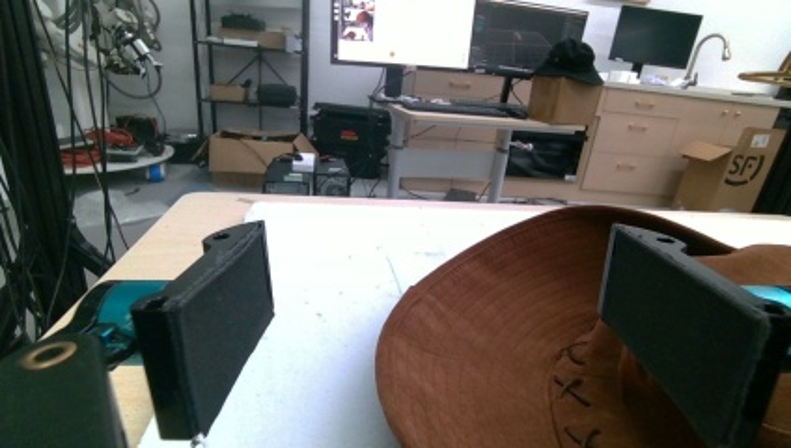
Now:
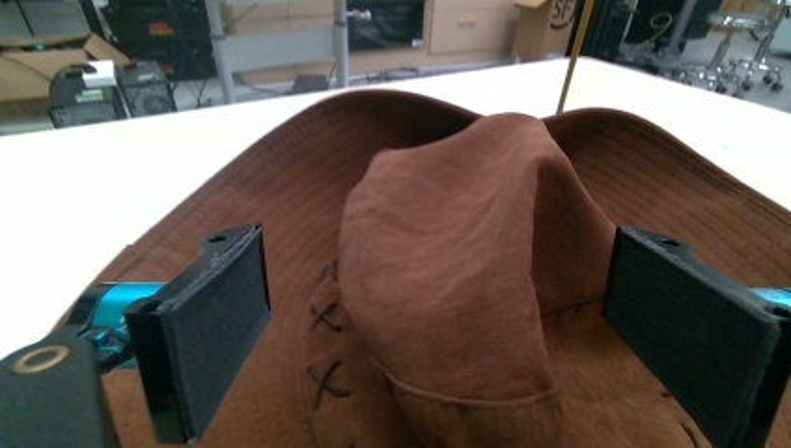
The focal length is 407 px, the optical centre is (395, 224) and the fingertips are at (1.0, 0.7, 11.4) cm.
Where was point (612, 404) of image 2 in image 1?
out of view
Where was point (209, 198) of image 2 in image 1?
[462, 267]
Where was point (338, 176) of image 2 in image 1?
[564, 274]
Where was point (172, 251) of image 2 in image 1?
[437, 299]
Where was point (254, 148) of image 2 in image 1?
[499, 235]
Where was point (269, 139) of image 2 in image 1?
[512, 230]
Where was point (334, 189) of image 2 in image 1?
[561, 284]
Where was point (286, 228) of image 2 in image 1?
[519, 307]
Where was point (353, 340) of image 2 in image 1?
[605, 417]
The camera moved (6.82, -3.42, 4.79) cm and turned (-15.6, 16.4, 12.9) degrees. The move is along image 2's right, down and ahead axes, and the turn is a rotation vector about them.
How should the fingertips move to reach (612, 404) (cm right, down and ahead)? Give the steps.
Match in image 1: out of view, so can't triangulate
Estimated depth ≈ 15.6 cm
Right of the camera = (x - centre x) * depth / focal length = (612 - 395) * 15.6 / 407 = 8.3 cm
Down from the camera = (y - centre y) * depth / focal length = (404 - 224) * 15.6 / 407 = 6.9 cm
Offset = (right, down, depth) - fingertips = (8.3, 6.9, 15.6) - (1.0, 0.7, 11.4) = (7.3, 6.2, 4.2) cm
Is that point where the fingertips would close? no
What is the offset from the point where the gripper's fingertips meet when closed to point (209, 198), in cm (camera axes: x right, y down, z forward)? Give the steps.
Match in image 1: (462, 267)
Lens distortion: small
Without the rotation = (462, 267) rotated by (15.6, -16.4, -12.9) degrees = (340, 153)
Disparity in x = 340 - 209 = 131 px
Pixels from centre = 340 - 395 = -55 px
Depth = (focal length * move right - pixels from centre * move ahead) / disparity = (407 * 6.82 - (-55) * 4.79) / 131 = (2775.74 - (-263.45)) / 131 = 3039.19 / 131 = 23.2 cm
Right of the camera = (x - centre x) * depth / focal length = (209 - 395) * 23.2 / 407 = -10.6 cm
Down from the camera = (y - centre y) * depth / focal length = (198 - 224) * 23.2 / 407 = -1.5 cm
Offset = (right, down, depth) - fingertips = (-10.6, -1.5, 23.2) - (1.0, 0.7, 11.4) = (-11.6, -2.2, 11.8) cm
Is that point where the fingertips would close? no
